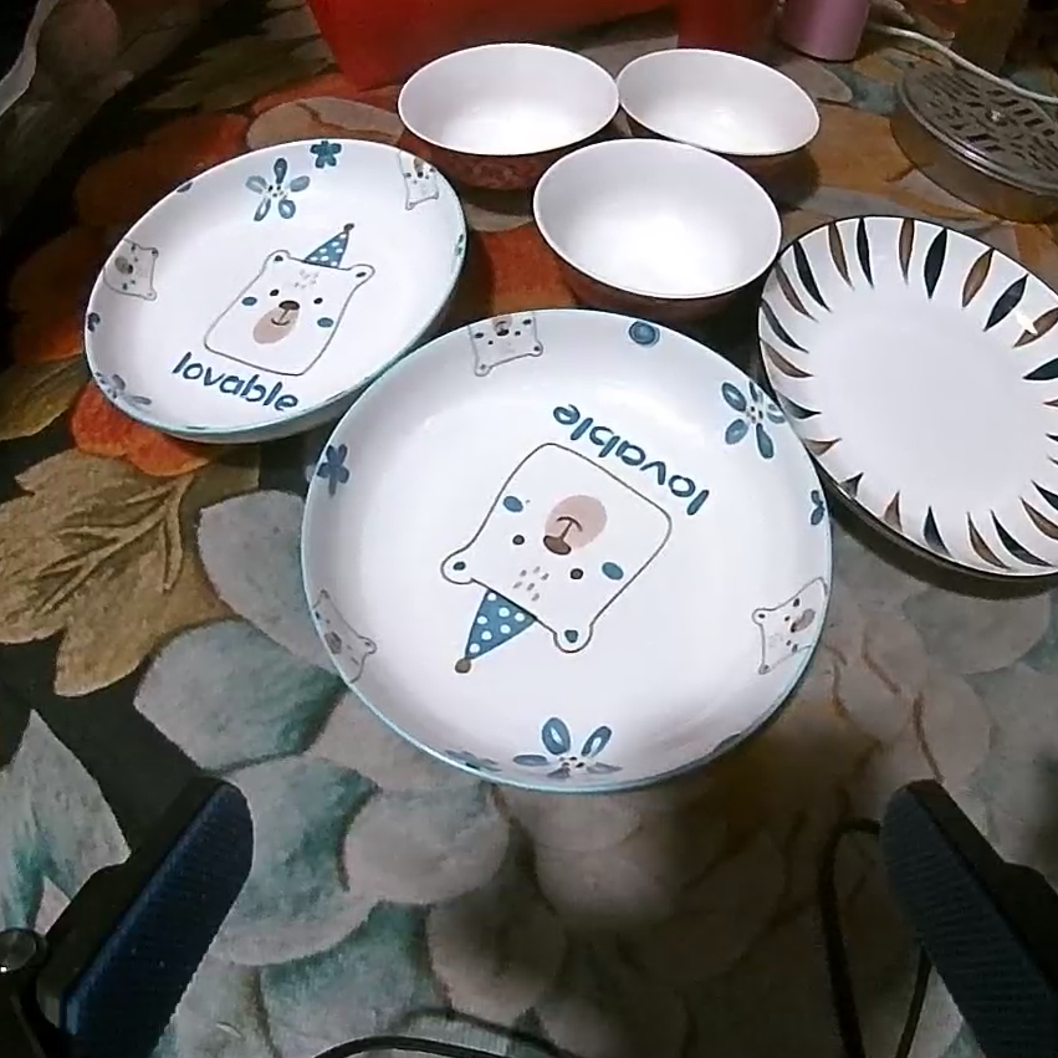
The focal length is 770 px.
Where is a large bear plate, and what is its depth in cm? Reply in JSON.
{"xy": [563, 550], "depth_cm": 28.6}
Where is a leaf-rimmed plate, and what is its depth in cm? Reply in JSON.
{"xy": [946, 394], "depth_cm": 33.0}
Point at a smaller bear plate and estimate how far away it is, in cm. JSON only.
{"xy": [277, 290], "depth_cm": 33.3}
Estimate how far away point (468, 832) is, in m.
0.253
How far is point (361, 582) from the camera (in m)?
0.269
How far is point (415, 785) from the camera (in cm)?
25.8
